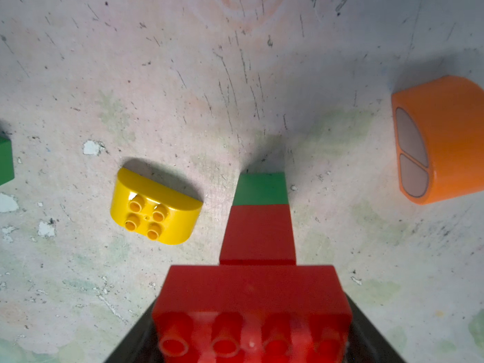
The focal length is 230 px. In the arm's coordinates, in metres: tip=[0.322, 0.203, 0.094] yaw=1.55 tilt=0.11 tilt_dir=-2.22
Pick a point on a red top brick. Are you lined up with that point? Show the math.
Red top brick: at (252, 296)
Where the gripper would land: (257, 194)
Error right in the image ≈ 0.003 m
Error up in the image ≈ 0.027 m (measured parallel to the ground, though from here the point appears below the landing spot)
Image right, in the arm's axes = (cos(yaw), sin(yaw)) = (cos(1.55), sin(1.55)) = (0.021, 1.000)
Image up, in the arm's axes = (-sin(yaw), cos(yaw)) = (-1.000, 0.021)
Move = error right * image right + error up * image up = 0.003 * (0.021, 1.000) + 0.027 * (-1.000, 0.021) = (-0.027, 0.004) m
Target = tip + move = (0.322, 0.203) + (-0.027, 0.004) = (0.295, 0.207) m
Length of the move = sqrt((-0.027)^2 + 0.004^2) = 0.027 m
Lined up (within 0.02 m)? 0.027 >= 0.02, so no
